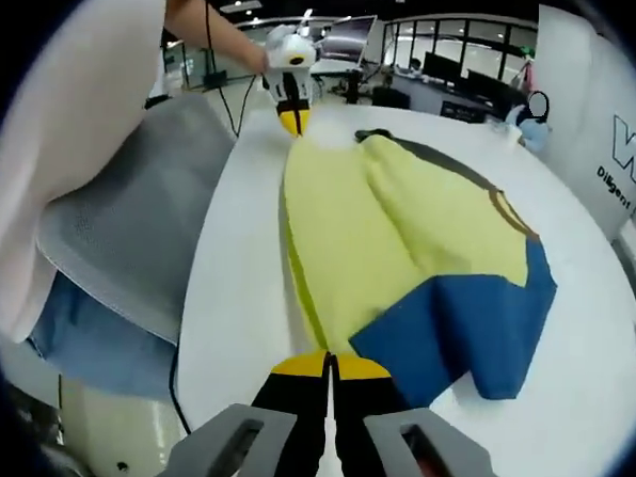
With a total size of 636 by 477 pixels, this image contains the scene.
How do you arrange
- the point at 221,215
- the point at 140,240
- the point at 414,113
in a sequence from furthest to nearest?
the point at 414,113, the point at 221,215, the point at 140,240

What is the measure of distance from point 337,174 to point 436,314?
0.240 metres

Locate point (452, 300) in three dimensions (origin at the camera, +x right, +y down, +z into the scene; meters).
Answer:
(0.113, 0.051, 0.161)

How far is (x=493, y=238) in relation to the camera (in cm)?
24.2

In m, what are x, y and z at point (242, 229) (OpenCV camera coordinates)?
(-0.090, -0.011, 0.260)

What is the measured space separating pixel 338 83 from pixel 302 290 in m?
4.939

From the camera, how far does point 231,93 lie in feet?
13.158

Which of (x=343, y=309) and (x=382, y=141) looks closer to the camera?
(x=343, y=309)

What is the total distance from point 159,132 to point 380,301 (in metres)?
0.360

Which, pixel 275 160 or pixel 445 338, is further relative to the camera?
pixel 275 160

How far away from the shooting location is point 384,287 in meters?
0.200

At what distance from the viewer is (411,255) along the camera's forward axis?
0.228 metres

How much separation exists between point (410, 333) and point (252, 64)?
0.462 metres

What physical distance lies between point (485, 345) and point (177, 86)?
743.2cm

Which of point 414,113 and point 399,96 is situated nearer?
point 414,113

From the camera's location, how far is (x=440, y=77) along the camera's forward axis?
2026 millimetres

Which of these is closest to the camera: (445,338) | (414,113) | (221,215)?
(445,338)

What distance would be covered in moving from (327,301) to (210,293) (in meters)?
0.114

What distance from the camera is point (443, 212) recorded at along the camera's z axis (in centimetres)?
27.1

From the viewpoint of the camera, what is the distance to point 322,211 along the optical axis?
267mm

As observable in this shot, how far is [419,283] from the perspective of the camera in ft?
0.668

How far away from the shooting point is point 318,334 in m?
0.172

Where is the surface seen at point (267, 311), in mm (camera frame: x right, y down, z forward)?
(-45, 64, 191)
